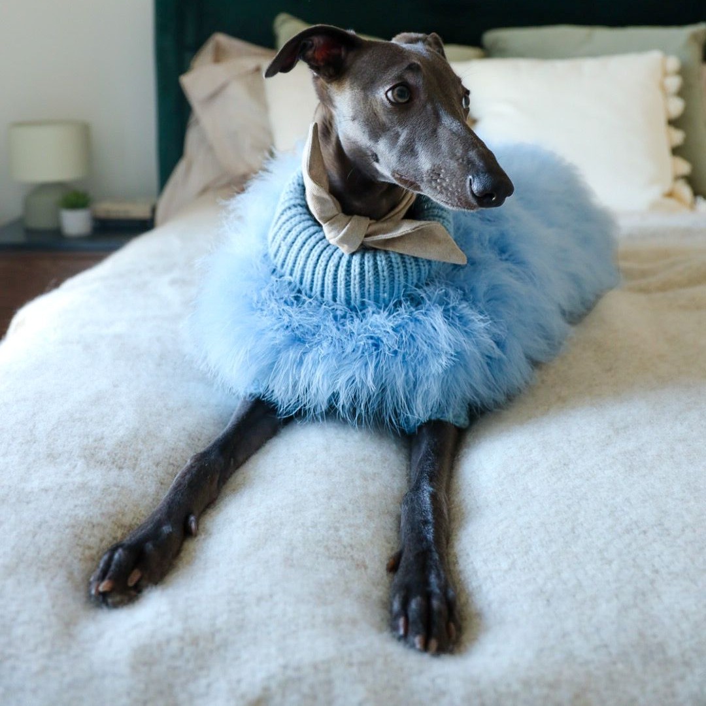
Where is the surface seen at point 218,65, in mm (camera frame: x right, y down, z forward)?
(-416, -889, 2486)

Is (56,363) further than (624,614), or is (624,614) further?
(56,363)

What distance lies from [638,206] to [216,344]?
4.88 feet

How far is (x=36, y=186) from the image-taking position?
9.14 feet

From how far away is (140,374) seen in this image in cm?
133

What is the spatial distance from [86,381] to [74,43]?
1.92 meters

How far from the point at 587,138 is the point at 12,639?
201 centimetres

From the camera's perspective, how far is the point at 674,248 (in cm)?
189

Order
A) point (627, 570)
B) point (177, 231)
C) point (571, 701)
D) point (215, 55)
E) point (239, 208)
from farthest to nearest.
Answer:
point (215, 55) → point (177, 231) → point (239, 208) → point (627, 570) → point (571, 701)

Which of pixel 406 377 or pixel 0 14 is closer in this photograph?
pixel 406 377

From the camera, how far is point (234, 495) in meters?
1.04

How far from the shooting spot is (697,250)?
1.86m

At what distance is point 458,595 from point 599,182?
5.59 feet

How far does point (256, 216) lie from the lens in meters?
1.39

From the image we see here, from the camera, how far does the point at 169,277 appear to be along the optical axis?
176cm

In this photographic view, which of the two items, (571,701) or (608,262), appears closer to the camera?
(571,701)

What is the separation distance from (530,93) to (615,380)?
1.32 metres

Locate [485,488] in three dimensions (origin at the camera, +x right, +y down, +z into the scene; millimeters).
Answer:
(171, 175, 1035)

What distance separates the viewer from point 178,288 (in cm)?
171

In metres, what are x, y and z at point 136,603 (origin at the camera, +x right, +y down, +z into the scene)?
(-0.22, 0.25, 0.82)

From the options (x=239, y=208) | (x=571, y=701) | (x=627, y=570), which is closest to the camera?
(x=571, y=701)

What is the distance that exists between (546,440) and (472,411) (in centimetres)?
17

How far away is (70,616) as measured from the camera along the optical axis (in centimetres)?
77
